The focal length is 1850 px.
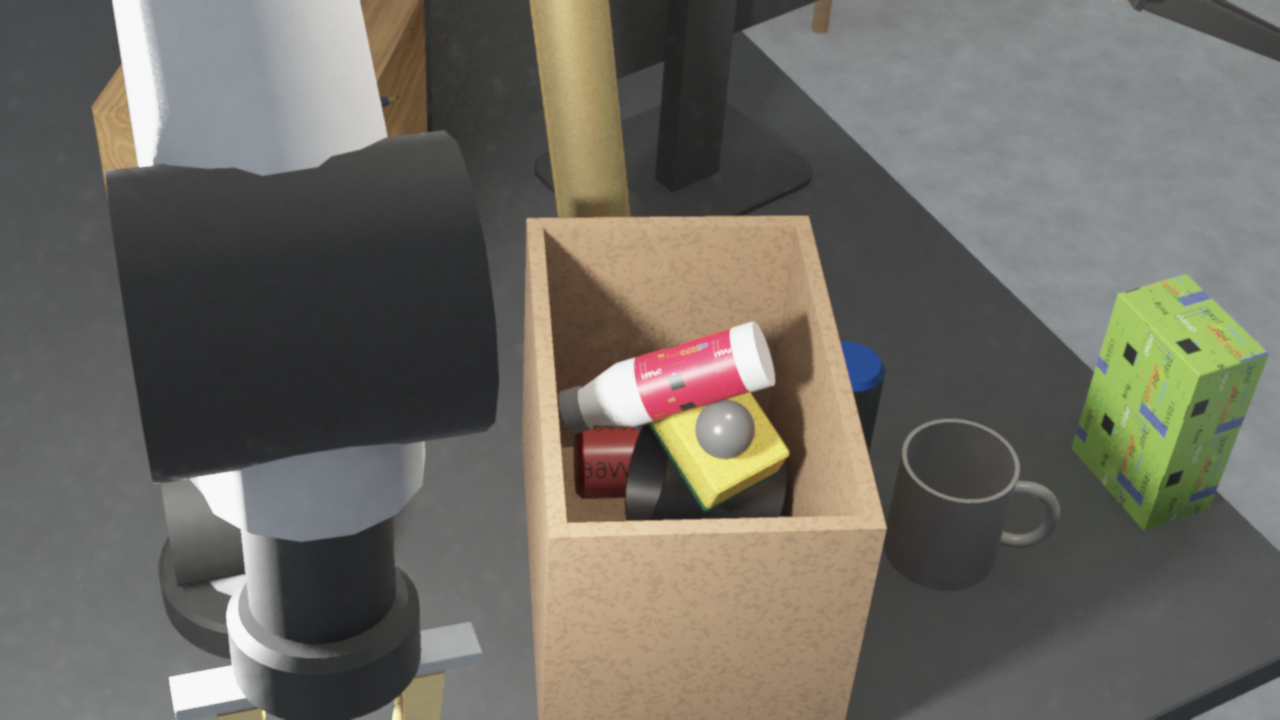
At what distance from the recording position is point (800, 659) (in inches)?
46.25

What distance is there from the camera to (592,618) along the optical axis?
112.9cm

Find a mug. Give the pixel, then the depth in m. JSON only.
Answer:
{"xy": [951, 527], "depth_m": 1.310}

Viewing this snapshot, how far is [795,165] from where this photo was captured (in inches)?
67.59

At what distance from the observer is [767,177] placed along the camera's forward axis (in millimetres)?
1701

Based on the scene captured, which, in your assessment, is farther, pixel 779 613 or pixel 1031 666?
pixel 1031 666

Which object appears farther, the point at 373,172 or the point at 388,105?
the point at 388,105

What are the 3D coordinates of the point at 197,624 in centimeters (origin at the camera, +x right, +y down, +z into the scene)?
(-30.0, 17.9, 125.4)

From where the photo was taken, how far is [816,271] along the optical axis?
127.1cm

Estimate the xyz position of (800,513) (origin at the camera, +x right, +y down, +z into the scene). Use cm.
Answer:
(11.3, 10.8, 130.7)

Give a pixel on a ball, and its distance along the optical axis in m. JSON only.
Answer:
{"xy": [725, 429], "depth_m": 1.212}

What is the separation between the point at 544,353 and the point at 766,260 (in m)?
0.214

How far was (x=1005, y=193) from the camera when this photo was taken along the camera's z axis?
2.809m

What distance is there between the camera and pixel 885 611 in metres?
1.337

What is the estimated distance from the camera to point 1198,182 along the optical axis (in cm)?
285.9

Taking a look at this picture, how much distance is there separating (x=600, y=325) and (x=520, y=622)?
223 millimetres

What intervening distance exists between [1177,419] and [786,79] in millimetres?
644

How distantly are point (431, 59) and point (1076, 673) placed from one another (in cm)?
66.4
